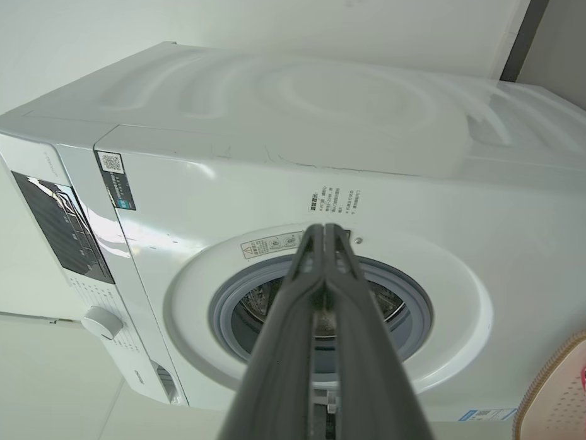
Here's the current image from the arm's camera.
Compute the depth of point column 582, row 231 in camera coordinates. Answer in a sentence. From the viewpoint of this photo, point column 582, row 231 is 31.0 centimetres away.
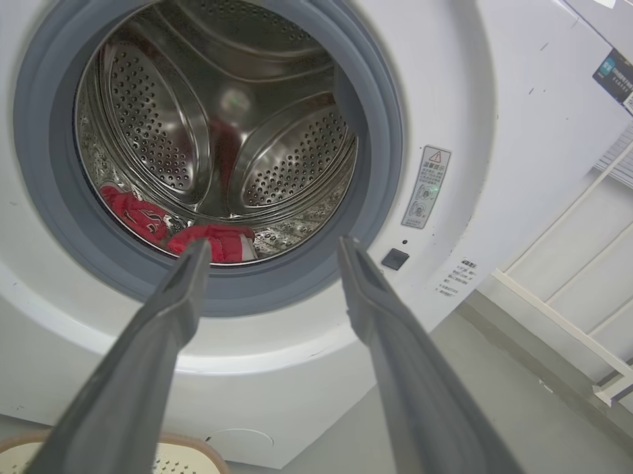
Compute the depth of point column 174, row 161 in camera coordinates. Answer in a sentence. From the viewpoint of this photo, point column 174, row 161 is 68.3 centimetres away.
